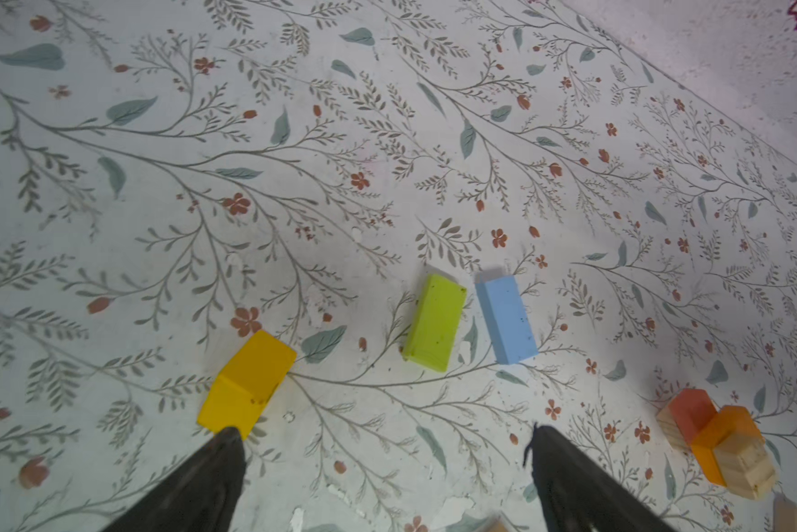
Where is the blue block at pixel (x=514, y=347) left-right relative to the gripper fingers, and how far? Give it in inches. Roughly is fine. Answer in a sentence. The side offset from the fingertips to the blue block at pixel (x=514, y=347) works out to 4 in to the right.
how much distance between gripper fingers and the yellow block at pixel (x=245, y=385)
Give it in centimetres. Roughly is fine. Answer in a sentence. Measured at the fingertips, my distance to the yellow block at pixel (x=245, y=385) is 10 cm.
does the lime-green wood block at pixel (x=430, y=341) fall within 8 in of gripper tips yes
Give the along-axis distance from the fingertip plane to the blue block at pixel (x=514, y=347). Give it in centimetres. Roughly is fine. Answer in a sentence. Moving straight along its axis, the tool tip reaches the level of the blue block at pixel (x=514, y=347) after 12 cm.
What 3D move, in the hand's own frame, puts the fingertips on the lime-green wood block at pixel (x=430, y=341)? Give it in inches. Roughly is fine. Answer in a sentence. In the gripper frame, the offset from the fingertips to the lime-green wood block at pixel (x=430, y=341) is 1 in to the right, 2 in down and 4 in forward.
